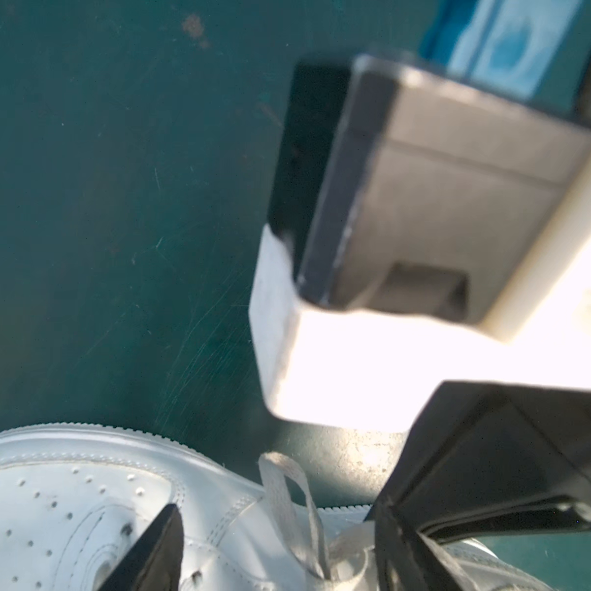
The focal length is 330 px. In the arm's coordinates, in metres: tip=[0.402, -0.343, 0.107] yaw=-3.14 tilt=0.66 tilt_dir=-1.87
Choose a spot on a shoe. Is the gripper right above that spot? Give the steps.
Shoe: at (34, 509)
Where the gripper would land: (233, 450)
Error right in the image ≈ -0.075 m
Error up in the image ≈ -0.006 m
Image right, in the arm's axes = (cos(yaw), sin(yaw)) = (cos(-3.14), sin(-3.14)) = (-1.000, -0.002)
Image up, in the arm's axes = (-sin(yaw), cos(yaw)) = (0.002, -1.000)
Move = error right × image right + error up × image up = -0.075 × (-1.000, -0.002) + (-0.006) × (0.002, -1.000) = (0.075, 0.006) m
Target = tip + move = (0.402, -0.343) + (0.075, 0.006) = (0.477, -0.337) m
Distance to move = √(0.075² + 0.006²) = 0.075 m
Lined up (within 0.02 m)? 0.075 ≥ 0.02, so no
